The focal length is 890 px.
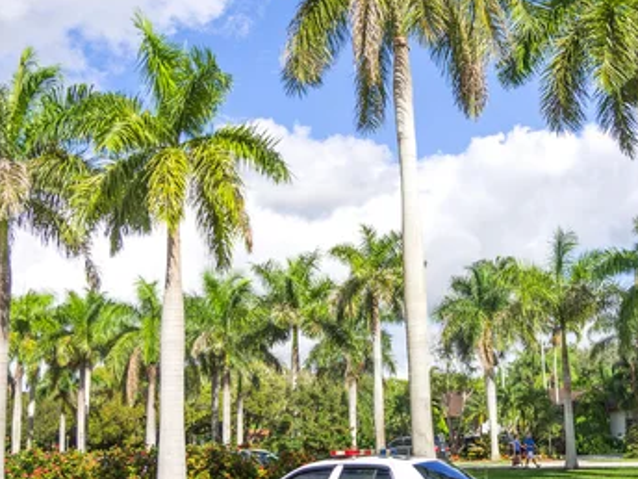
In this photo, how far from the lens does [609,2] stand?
18177mm

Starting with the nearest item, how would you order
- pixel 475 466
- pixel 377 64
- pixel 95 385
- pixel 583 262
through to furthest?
pixel 377 64 < pixel 583 262 < pixel 475 466 < pixel 95 385

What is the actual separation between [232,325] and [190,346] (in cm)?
366

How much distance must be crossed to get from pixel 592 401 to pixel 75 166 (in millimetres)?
49224

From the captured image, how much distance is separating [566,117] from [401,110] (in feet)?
16.3

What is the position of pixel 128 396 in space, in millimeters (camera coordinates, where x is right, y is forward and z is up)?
(-11768, 55604, -9724)

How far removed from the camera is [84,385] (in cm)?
5370

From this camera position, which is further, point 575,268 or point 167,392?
point 575,268

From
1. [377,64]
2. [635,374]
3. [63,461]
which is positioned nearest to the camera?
[377,64]

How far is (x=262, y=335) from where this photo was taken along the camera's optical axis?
48335 millimetres

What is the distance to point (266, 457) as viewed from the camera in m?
30.8

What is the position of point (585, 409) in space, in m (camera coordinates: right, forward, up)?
(18.87, 62.04, -12.03)

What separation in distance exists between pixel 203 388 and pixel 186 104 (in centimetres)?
5619

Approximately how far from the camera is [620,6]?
1815 cm

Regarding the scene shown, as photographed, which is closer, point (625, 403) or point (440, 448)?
point (440, 448)

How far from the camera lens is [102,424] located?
214ft

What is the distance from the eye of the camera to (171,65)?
19706 mm

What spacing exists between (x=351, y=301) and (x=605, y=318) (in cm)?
1262

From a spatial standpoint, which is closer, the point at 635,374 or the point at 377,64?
the point at 377,64

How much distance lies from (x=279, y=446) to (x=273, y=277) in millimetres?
16436

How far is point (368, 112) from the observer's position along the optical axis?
19.8 metres

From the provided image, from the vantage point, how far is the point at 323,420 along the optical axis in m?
35.5

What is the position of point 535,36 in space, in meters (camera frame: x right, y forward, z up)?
(5.06, 20.51, 4.75)
